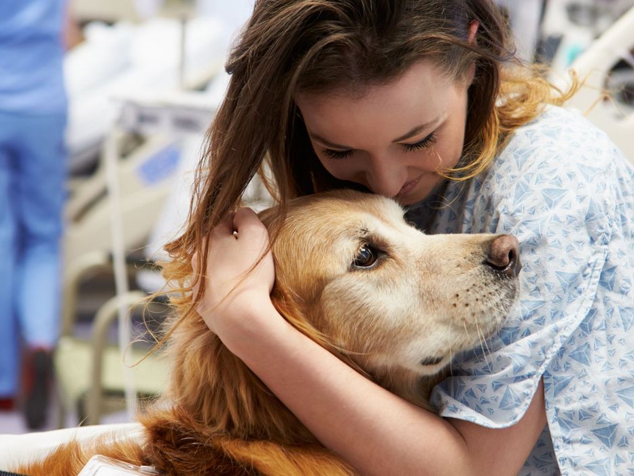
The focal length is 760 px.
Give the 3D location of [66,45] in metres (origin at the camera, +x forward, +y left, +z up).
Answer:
(3.84, 1.27, 0.98)

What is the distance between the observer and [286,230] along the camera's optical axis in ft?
3.67

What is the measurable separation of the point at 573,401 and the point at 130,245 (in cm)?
302

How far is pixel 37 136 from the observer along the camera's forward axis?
3370 mm

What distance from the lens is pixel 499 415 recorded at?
3.18 ft

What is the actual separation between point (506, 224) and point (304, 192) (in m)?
0.40

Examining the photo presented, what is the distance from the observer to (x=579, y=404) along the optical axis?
0.97 metres

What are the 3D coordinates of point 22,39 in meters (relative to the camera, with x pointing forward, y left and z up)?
(3.26, 1.27, 0.86)

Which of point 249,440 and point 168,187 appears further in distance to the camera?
point 168,187

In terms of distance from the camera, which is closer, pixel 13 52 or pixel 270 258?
pixel 270 258

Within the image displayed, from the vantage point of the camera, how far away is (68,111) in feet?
11.4

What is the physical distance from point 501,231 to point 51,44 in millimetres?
2813

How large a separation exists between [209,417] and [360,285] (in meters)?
0.29

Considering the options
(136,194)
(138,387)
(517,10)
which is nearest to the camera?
(138,387)

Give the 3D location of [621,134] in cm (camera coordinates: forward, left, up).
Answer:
(199, -80, 27)

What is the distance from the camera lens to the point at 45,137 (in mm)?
3395

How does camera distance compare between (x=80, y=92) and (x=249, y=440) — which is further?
(x=80, y=92)

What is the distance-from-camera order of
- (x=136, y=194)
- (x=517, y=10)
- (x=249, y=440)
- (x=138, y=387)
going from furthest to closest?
(x=136, y=194), (x=517, y=10), (x=138, y=387), (x=249, y=440)

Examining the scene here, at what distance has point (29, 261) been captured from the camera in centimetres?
352

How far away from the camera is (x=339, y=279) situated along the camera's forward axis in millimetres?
1112

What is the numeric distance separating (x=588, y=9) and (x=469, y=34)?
322cm

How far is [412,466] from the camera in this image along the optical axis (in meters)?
0.97

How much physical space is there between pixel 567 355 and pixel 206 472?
500 mm
